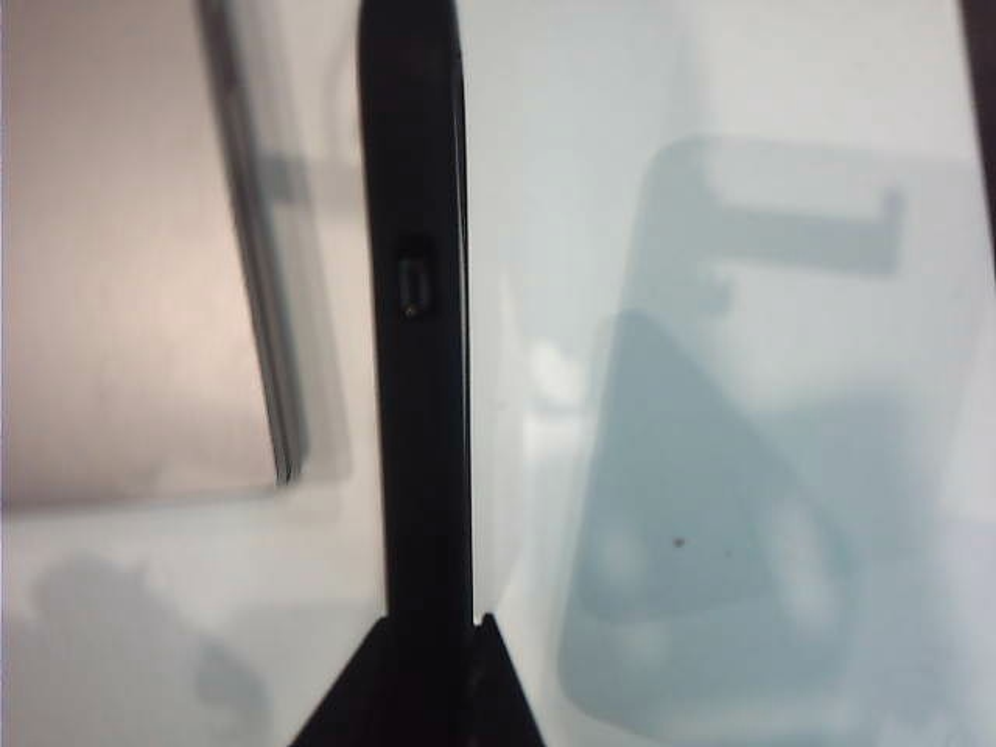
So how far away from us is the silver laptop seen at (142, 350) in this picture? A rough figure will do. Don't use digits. twenty-two centimetres
